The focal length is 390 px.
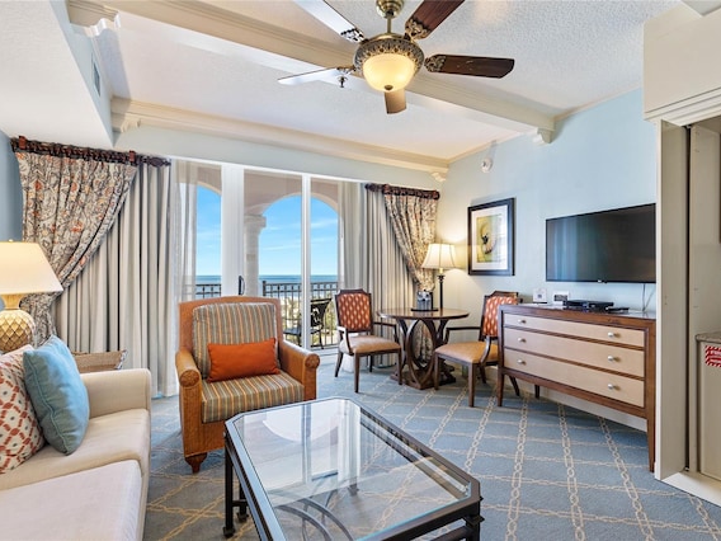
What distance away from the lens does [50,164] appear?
3067 mm

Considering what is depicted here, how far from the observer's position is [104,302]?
3354 mm

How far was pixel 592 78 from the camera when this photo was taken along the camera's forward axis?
2.81 m

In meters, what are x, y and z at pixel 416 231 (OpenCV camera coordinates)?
(0.72, -0.50, 4.93)

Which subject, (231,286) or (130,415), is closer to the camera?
(130,415)

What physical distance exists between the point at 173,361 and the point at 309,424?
2.19 metres

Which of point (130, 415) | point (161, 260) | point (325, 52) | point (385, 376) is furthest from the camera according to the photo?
point (385, 376)

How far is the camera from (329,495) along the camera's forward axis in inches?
64.2

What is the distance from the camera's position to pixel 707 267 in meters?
2.21

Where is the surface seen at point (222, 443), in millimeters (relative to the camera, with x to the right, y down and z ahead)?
(-821, 1033, 2307)

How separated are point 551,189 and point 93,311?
4.22 m

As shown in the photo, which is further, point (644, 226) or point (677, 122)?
point (644, 226)

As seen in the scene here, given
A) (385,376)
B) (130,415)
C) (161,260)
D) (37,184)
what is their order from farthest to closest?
(385,376), (161,260), (37,184), (130,415)

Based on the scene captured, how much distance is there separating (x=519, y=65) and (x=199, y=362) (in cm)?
302

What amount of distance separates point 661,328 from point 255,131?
3.56m

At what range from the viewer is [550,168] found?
141 inches

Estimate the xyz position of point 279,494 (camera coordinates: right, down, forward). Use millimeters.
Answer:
(-316, 879, 1517)

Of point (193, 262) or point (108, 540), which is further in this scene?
point (193, 262)

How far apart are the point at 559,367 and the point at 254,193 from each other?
3375mm

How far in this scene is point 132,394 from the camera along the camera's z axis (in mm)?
2098

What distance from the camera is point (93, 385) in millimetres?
2022

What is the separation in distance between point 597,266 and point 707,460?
1.47 metres

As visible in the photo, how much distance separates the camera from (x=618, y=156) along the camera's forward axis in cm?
302
